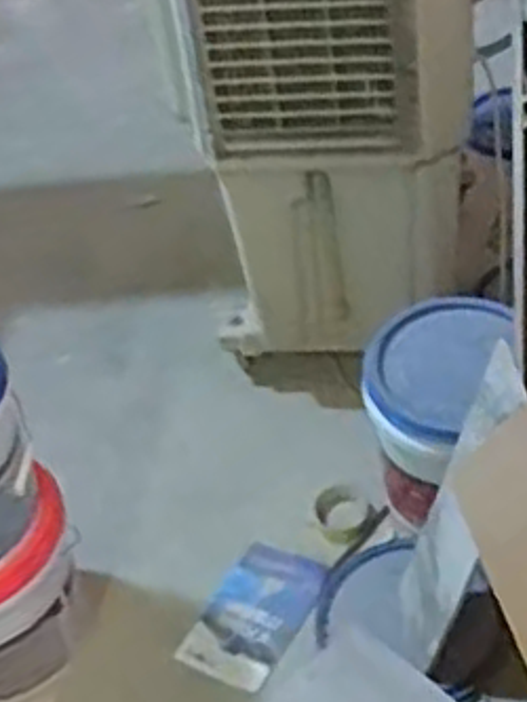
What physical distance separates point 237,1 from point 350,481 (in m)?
0.805

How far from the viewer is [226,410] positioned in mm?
1991

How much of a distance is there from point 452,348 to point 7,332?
0.924m

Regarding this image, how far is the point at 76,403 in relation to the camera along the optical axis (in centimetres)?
205.2

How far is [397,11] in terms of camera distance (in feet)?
4.532

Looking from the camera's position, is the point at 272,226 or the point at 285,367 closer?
the point at 272,226

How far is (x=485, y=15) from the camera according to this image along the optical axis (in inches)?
82.61

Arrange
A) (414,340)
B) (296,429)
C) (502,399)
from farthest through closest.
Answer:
(296,429) → (414,340) → (502,399)

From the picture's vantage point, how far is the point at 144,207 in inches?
95.16

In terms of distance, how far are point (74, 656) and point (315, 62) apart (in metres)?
0.869

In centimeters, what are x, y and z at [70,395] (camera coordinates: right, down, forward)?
(-32.5, 7.5, 206.3)

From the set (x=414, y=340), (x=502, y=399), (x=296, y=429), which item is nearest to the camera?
(x=502, y=399)

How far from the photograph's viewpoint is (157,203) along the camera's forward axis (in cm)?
241.9

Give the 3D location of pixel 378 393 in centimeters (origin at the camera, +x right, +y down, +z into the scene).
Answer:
(15.7, 5.8, 160.7)

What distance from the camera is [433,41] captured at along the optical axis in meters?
1.443

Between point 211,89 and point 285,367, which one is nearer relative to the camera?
point 211,89

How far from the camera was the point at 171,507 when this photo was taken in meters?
1.953

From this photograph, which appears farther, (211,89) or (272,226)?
(272,226)

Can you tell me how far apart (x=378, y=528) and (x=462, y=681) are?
272 mm

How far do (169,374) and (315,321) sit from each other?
0.308 metres

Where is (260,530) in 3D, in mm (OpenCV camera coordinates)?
(-4, 286, 1901)

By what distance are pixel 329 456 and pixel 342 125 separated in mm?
610

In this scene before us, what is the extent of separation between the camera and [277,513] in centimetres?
190.9
